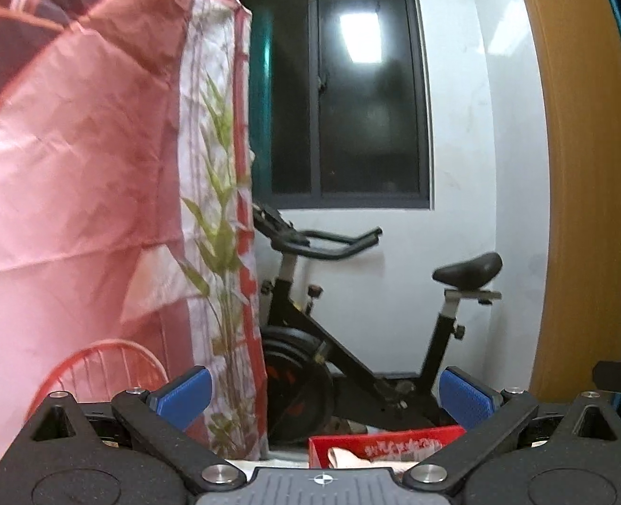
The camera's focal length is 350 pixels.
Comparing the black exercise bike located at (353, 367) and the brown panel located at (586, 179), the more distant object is the black exercise bike.
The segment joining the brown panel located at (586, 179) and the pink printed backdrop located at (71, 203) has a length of 1.10 metres.
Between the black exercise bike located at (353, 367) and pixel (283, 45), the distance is 1.57 metres.
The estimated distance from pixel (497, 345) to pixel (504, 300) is 0.19 metres.
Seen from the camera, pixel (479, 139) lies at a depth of 1.31 metres.
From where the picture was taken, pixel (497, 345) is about 1.26 metres away.
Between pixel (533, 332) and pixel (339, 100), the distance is 1.29 metres.
